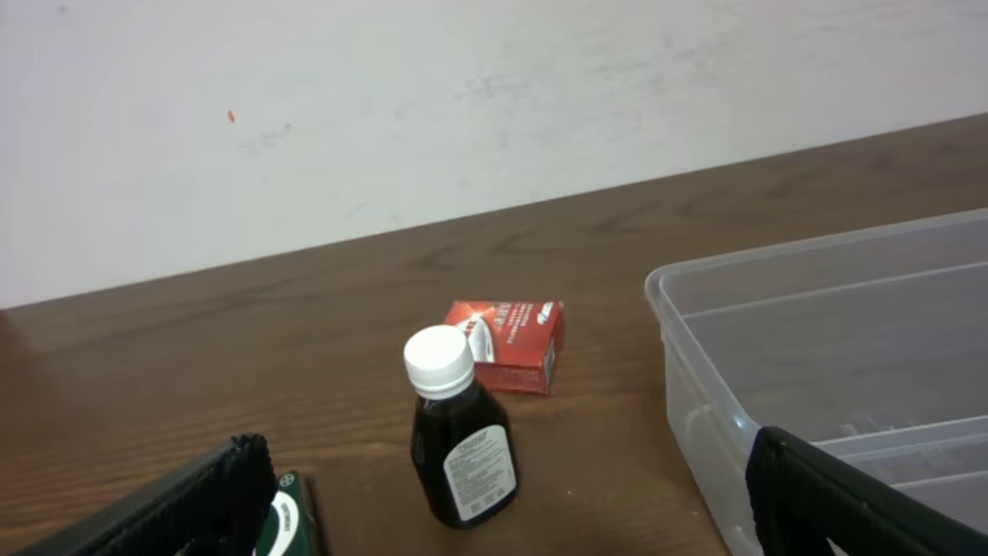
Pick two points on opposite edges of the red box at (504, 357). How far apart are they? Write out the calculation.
Real span ≈ 6.7 cm
Opposite edges: (504, 301), (504, 391)
Span in pixels = 391 - 301 = 90 px
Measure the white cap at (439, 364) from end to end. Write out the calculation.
Real span ≈ 3.2 cm
Opposite edges: (429, 328), (449, 396)
Span in pixels = √((449 - 429)² + (396 - 328)²) = 71 px
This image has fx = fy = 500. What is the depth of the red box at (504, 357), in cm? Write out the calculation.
Depth = focal length · real span / span in pixels = 500 · 6.7 / 90 = 37.2 cm
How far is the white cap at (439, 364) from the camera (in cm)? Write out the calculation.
Depth = focal length · real span / span in pixels = 500 · 3.2 / 71 = 22.5 cm
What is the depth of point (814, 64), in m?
0.567
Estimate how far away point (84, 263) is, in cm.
58.3
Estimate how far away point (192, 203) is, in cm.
56.3
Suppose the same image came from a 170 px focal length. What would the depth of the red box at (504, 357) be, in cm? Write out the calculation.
Depth = focal length · real span / span in pixels = 170 · 6.7 / 90 = 12.7 cm
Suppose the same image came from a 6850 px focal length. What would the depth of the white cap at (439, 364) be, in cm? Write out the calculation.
Depth = focal length · real span / span in pixels = 6850 · 3.2 / 71 = 308.7 cm
